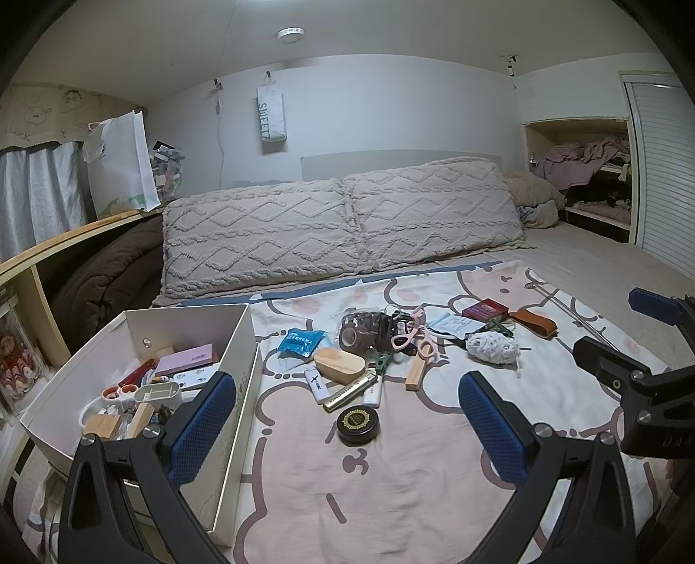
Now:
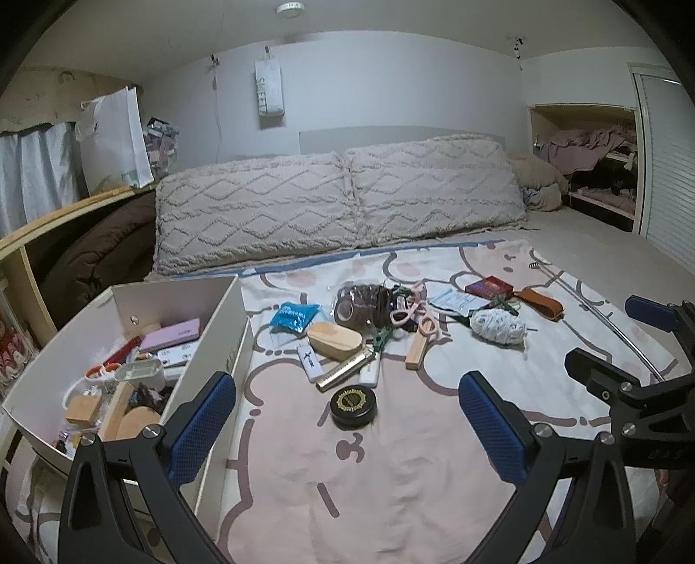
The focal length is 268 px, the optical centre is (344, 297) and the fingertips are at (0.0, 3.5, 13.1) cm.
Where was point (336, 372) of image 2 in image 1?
[341, 394]
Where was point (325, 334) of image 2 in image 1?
[330, 359]
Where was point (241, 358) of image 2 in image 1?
[252, 382]
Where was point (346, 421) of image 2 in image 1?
[351, 438]
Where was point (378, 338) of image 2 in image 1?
[380, 362]
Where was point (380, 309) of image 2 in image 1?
[382, 334]
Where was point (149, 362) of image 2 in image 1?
[166, 385]
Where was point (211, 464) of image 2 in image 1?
[228, 479]
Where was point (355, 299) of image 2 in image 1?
[359, 326]
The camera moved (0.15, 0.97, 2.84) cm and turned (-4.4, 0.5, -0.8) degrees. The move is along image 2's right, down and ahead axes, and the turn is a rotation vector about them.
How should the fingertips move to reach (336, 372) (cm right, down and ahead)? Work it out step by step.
Match in image 1: (341, 394)
Lens distortion: small
Without the rotation = (341, 394) rotated by (4.4, -0.5, 0.8) degrees = (338, 371)
Parallax in x = 338 - 336 = 2 px, too small to triangulate
Depth ~ 31.0 cm
Right of the camera ~ -1.0 cm
Down from the camera ~ 8.9 cm
Offset = (right, down, depth) - fingertips = (-1.0, 8.9, 31.0) - (0.0, 3.5, 13.1) = (-1.0, 5.4, 17.9) cm
Is that point where the fingertips would close? no
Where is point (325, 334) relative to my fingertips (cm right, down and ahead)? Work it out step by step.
Match in image 1: (330, 359)
Lens distortion: small
Without the rotation = (330, 359) rotated by (4.4, -0.5, 0.8) degrees = (327, 337)
Parallax in y = 337 - 334 = 3 px, too small to triangulate
Depth ~ 36.2 cm
Right of the camera = (x - centre x) * depth / focal length = (325 - 344) * 36.2 / 268 = -2.6 cm
Down from the camera = (y - centre y) * depth / focal length = (334 - 297) * 36.2 / 268 = 5.0 cm
Offset = (right, down, depth) - fingertips = (-2.6, 5.0, 36.2) - (0.0, 3.5, 13.1) = (-2.6, 1.5, 23.1) cm
Is that point where the fingertips would close? no
